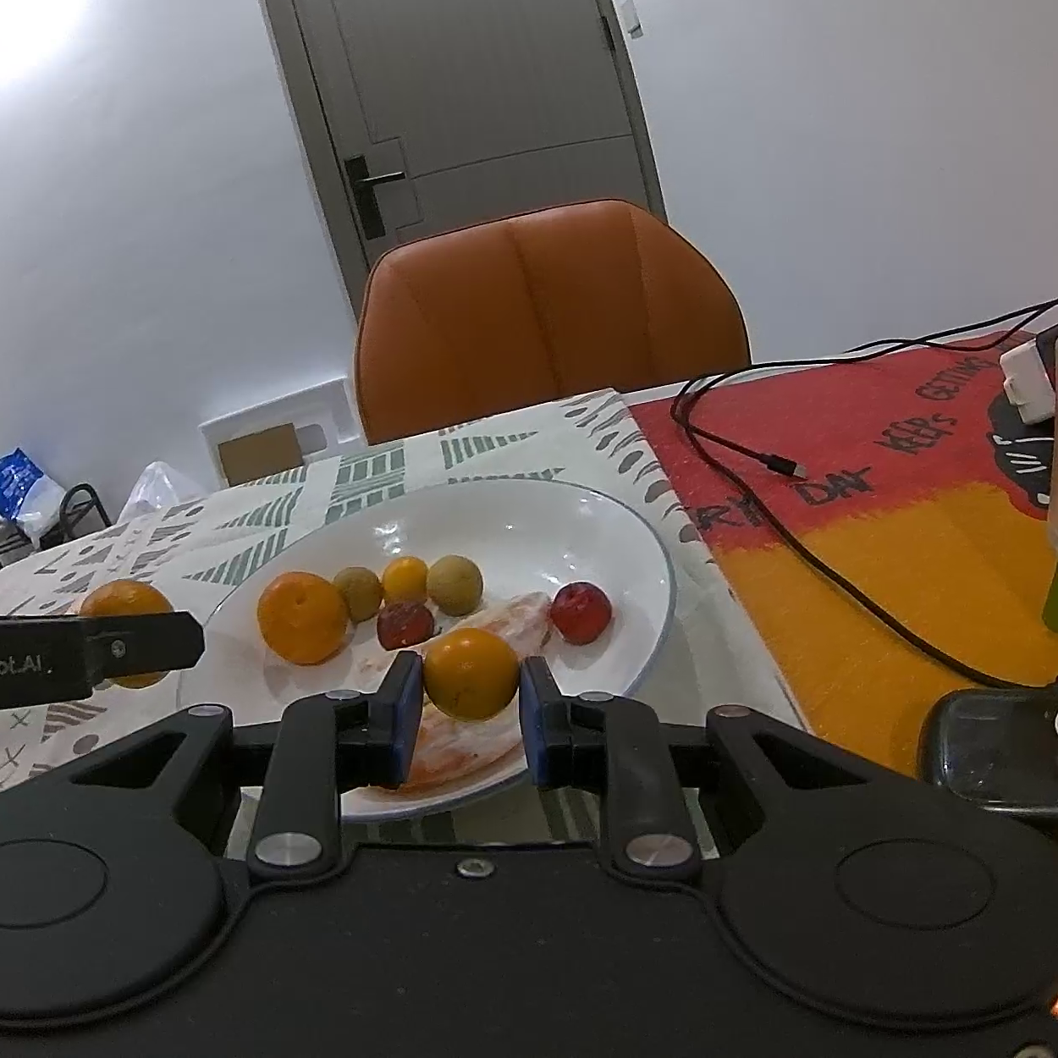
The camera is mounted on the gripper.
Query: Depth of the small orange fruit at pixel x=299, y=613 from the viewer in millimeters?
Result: 269
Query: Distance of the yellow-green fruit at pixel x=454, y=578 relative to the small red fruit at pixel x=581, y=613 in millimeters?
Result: 66
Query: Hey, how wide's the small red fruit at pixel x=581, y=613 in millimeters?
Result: 23
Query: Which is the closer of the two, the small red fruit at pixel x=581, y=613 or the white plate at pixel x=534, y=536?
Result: small red fruit
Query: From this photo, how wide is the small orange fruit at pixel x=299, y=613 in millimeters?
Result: 43
